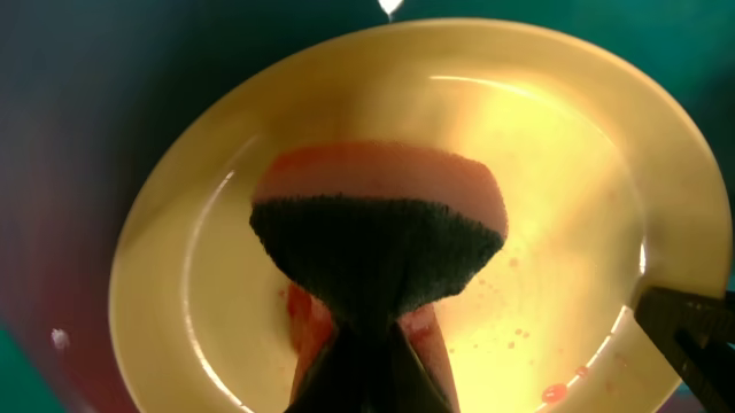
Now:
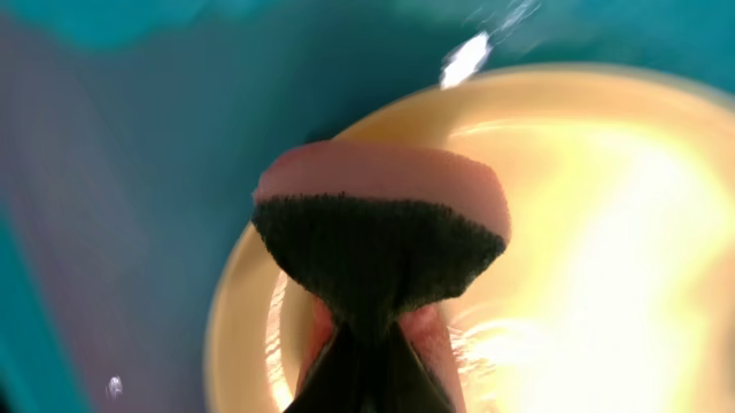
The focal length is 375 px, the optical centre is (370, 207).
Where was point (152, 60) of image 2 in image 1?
out of view
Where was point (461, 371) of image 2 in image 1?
hidden
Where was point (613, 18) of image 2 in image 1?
out of view
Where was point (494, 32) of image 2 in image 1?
out of view
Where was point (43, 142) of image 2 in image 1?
out of view
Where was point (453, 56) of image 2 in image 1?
out of view
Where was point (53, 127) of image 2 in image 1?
out of view
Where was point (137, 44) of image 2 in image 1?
out of view
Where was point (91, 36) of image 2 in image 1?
out of view
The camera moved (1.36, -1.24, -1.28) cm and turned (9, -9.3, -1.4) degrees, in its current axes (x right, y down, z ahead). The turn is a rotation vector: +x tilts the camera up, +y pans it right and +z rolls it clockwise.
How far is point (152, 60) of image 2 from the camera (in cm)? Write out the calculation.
In image 1: out of view, so can't triangulate
Estimated depth ≈ 11.8 cm
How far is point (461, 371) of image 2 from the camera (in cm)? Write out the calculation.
In image 1: hidden, so can't triangulate
Estimated depth ≈ 13.2 cm
